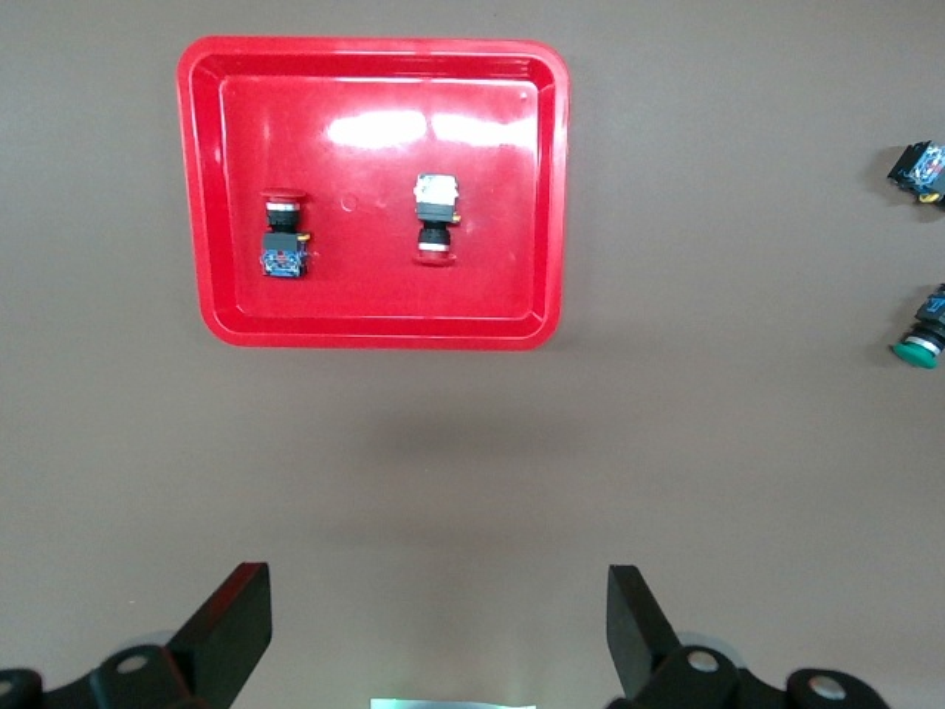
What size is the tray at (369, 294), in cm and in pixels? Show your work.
True size ≈ 33.1 cm
Edges: (188, 191), (566, 196)
Apparent size = √((566 - 188)² + (196 - 191)²) = 378 px
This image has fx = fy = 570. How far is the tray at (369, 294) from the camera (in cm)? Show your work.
Depth = focal length × true size / apparent size = 570 × 33.1 / 378 = 49.9 cm
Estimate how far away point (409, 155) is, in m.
0.52
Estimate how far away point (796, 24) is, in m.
0.49
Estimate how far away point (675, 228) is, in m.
0.53
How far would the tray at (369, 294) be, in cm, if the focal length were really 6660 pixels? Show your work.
Depth = focal length × true size / apparent size = 6660 × 33.1 / 378 = 583.2 cm
